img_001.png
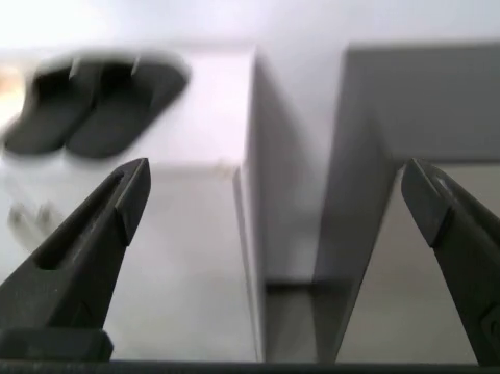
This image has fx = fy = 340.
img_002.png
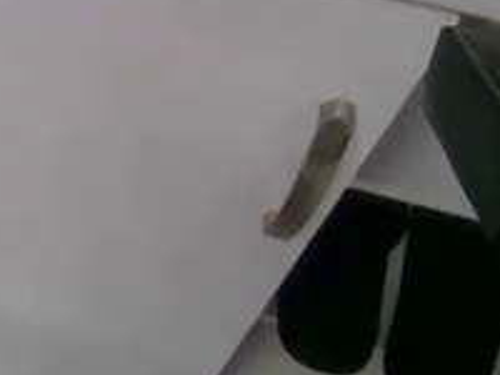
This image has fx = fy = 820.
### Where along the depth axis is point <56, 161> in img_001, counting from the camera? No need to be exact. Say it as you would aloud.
forty-two centimetres

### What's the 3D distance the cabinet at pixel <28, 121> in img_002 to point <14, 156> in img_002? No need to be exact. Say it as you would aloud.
three centimetres

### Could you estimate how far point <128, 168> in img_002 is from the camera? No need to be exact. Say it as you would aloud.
thirty-seven centimetres

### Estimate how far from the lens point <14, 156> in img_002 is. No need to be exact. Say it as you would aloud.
thirty-eight centimetres

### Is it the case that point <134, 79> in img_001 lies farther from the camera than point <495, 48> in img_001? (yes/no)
no

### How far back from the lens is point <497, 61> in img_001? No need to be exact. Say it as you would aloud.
fifty-six centimetres

